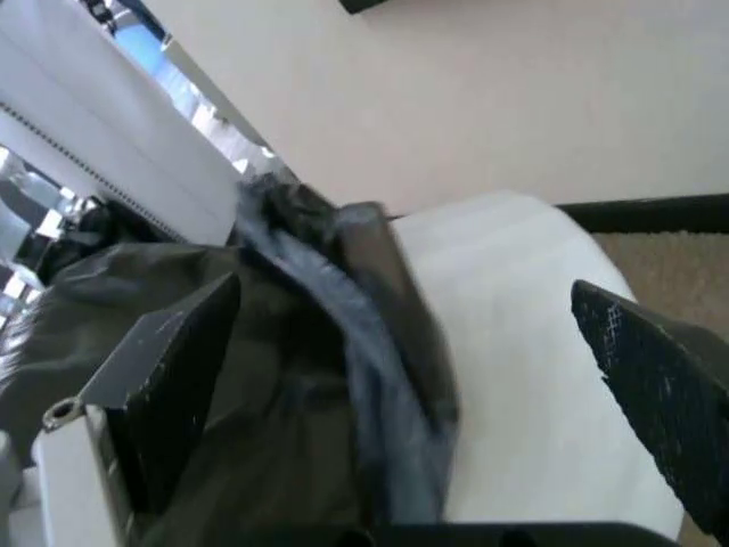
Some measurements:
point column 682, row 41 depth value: 34.3 centimeters
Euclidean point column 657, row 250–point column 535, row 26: 31.7 centimeters
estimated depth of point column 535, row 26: 39.3 centimeters
